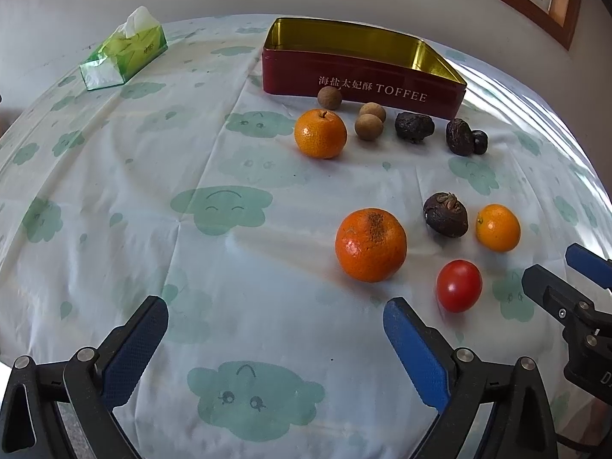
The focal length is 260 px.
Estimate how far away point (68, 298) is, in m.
0.136
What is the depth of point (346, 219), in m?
0.142
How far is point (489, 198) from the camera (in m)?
0.182
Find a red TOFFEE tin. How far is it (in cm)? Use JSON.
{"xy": [364, 60], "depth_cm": 21.2}
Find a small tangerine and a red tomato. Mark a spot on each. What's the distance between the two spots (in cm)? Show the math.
Small tangerine: at (320, 133), depth ≈ 17.9 cm
Red tomato: at (459, 285), depth ≈ 11.8 cm
Gap in the image plane ≈ 12.2 cm
Depth gap = 17.9 - 11.8 = 6.1 cm
Straight-line distance = sqrt(gap in the image plane^2 + depth gap^2) = sqrt(12.2^2 + 6.1^2) = 13.6 cm
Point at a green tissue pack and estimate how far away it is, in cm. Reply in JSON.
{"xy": [124, 52], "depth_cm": 28.0}
